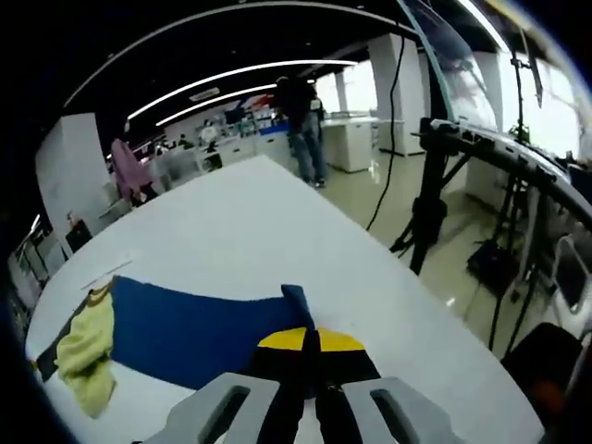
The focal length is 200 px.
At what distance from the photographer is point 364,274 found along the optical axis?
0.703 feet

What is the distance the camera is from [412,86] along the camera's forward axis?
2436 mm

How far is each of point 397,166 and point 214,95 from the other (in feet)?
15.791

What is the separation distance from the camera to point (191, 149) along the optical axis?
171.2 cm

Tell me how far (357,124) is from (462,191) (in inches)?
65.66

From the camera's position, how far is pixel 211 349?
159 millimetres

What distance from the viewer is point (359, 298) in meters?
0.191

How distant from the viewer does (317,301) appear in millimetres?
197

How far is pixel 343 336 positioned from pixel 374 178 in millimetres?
2628

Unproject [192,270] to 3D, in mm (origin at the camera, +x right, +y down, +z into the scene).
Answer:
(-173, 49, 262)

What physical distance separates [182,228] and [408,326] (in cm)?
44.3

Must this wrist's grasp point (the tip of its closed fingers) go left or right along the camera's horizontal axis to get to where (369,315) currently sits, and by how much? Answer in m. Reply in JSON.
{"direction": "right", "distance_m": 0.050}

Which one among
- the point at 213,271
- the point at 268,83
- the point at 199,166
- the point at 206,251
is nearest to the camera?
the point at 213,271

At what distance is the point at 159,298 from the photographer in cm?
21.8

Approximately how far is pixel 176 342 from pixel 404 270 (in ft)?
0.910

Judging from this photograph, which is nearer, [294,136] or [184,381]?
[184,381]

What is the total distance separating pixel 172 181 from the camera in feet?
5.864

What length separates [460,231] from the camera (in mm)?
1348

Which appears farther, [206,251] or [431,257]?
[431,257]

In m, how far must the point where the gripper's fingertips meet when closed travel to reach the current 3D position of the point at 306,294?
0.079

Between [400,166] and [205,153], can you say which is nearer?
[205,153]

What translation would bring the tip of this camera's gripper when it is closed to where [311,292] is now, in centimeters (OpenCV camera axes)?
(-0.6, 0.4, 7.9)

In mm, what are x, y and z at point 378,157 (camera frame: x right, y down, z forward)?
(1279, -1418, 3089)

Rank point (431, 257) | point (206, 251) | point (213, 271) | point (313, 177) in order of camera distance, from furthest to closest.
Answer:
point (313, 177)
point (431, 257)
point (206, 251)
point (213, 271)

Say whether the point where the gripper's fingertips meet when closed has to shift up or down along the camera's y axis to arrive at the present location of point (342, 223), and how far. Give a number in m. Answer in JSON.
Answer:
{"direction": "up", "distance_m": 0.078}

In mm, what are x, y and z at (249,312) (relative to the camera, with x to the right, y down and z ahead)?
(-60, 79, 193)
